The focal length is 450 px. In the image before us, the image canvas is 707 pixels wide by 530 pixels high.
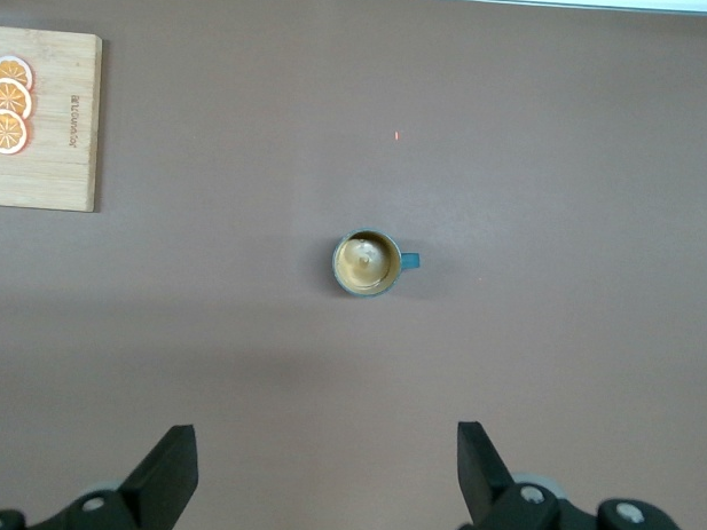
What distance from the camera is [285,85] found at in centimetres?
61.3

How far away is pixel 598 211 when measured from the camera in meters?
0.616

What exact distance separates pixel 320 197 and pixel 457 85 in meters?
0.245

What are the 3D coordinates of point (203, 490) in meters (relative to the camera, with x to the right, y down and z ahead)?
(-0.215, 0.324, 0.630)

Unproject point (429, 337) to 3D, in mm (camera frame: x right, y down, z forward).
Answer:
(106, 102, 622)

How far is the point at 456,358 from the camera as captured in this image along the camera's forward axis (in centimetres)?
62.3

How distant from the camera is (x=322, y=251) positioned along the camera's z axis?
0.620 m

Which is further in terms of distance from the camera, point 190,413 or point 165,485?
point 190,413

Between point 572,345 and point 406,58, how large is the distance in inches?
18.26

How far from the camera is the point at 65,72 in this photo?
60.0 centimetres

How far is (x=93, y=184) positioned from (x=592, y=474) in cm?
81.7

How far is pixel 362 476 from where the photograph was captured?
62.9 cm

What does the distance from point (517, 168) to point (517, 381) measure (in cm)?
30.0

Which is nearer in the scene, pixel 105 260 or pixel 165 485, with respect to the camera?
pixel 165 485

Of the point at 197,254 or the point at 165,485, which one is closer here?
the point at 165,485

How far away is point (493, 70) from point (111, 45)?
529 mm

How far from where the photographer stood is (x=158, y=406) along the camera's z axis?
627mm

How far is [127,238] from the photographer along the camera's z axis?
0.620 m

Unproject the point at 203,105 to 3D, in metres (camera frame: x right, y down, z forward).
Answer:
(-0.208, -0.221, 0.614)

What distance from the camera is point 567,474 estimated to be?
0.627m

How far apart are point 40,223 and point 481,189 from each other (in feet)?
2.030
